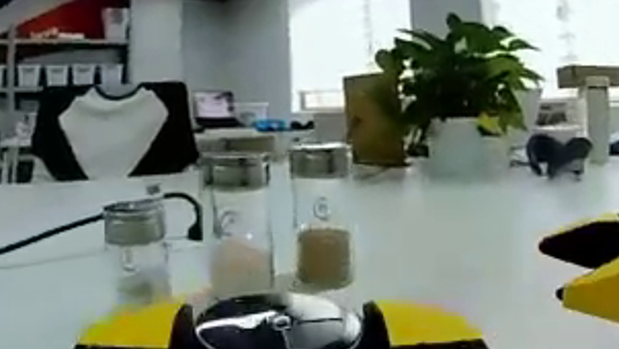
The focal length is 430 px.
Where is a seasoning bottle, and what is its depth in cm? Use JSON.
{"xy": [320, 165], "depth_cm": 34.8}
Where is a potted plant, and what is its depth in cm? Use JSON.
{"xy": [462, 79], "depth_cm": 89.6}
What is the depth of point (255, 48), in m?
5.195
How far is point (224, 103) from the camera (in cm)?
347.5
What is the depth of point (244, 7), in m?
5.397
